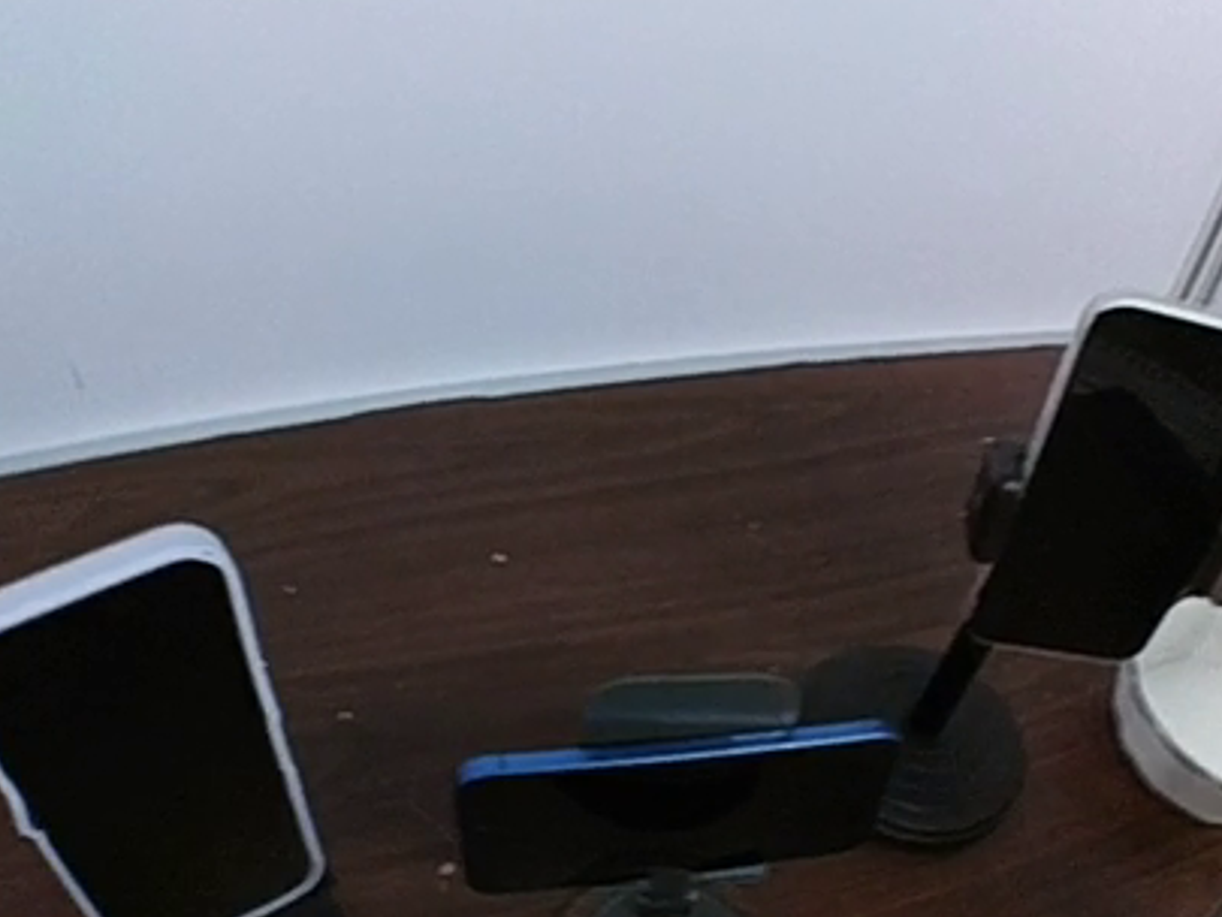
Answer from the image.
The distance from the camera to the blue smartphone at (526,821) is 0.31 metres.
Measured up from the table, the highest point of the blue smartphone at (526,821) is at 0.13 metres.
